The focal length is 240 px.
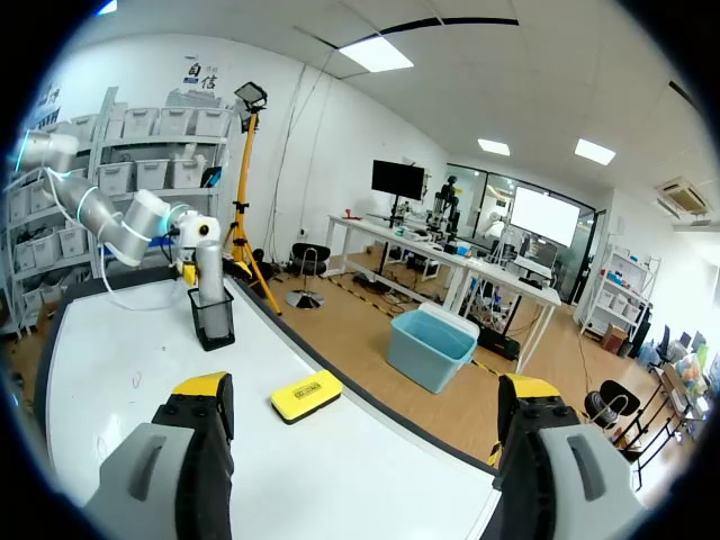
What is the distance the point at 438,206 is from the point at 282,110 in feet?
8.21

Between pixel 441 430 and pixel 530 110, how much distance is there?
3338mm

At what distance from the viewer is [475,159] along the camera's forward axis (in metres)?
4.92

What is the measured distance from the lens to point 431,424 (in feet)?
3.68

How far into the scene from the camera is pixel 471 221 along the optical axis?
211.50 inches

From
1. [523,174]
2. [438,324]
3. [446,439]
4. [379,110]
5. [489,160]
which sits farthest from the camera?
[489,160]

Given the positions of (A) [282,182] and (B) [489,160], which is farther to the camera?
(B) [489,160]

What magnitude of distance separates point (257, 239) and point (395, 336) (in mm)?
2019

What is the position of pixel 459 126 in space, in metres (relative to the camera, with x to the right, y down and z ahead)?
(1.643, -2.607, 3.332)

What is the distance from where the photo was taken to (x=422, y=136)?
4.28 meters

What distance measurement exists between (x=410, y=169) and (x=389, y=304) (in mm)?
1418

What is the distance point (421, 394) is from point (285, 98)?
10.350 ft

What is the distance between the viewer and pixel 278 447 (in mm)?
235

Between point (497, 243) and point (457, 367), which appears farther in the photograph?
point (497, 243)

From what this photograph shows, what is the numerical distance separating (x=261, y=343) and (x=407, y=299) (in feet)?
7.78

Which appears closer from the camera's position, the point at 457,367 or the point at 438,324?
the point at 457,367

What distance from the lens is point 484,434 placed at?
104.5cm

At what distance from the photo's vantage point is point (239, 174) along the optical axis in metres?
2.12

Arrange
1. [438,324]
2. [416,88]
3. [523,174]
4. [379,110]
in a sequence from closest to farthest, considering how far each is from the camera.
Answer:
[438,324] → [416,88] → [379,110] → [523,174]

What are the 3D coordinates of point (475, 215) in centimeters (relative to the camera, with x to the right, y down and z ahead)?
(270.4, -147.7, 529.6)

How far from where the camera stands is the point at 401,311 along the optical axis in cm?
240.0

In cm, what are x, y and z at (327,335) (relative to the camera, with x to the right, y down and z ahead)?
(-29.3, 46.8, 177.6)

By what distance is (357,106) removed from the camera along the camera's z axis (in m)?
2.85
